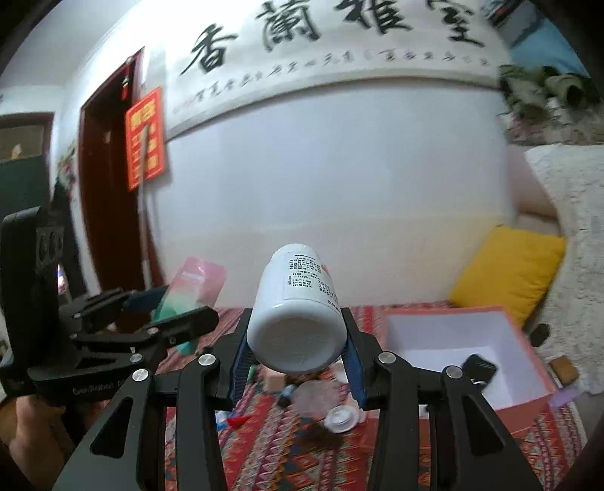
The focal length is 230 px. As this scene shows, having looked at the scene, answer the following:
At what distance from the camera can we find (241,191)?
3.008 ft

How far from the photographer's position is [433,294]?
0.826 metres

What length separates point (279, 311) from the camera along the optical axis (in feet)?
0.290

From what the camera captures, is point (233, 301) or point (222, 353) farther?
point (233, 301)

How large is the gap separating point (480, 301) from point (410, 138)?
0.627 metres

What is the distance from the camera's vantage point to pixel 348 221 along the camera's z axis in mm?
844

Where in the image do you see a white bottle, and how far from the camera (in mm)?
[298,314], 88 mm

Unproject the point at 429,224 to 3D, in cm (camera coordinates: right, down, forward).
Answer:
(49.3, -12.3, 77.0)

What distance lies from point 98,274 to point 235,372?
2087 mm

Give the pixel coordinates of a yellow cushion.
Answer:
[510, 272]

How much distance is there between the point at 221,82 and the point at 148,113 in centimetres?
48.2

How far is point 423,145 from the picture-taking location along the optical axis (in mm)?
700

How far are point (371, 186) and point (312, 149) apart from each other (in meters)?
0.261

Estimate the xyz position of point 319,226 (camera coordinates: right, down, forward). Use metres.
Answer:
(0.084, -0.116, 0.874)

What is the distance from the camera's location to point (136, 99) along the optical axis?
90.4cm

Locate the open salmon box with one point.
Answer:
(529,397)

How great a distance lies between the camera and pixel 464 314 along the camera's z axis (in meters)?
0.477

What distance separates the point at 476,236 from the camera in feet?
2.374

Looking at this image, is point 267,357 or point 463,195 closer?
point 267,357

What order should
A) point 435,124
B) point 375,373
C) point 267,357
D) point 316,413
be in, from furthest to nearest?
1. point 435,124
2. point 316,413
3. point 267,357
4. point 375,373
